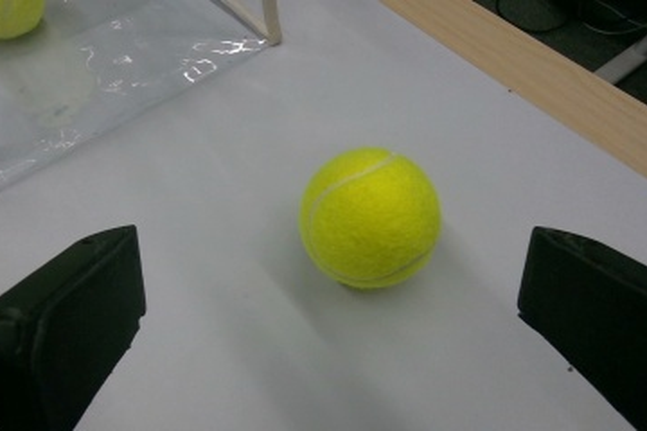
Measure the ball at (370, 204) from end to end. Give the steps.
Physical span ≈ 6.4 cm
Edge pixels: (370, 148), (370, 290)
Apparent span = 290 - 148 = 142 px
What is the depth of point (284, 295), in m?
0.203
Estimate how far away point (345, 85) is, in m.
0.277
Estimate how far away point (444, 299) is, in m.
0.203
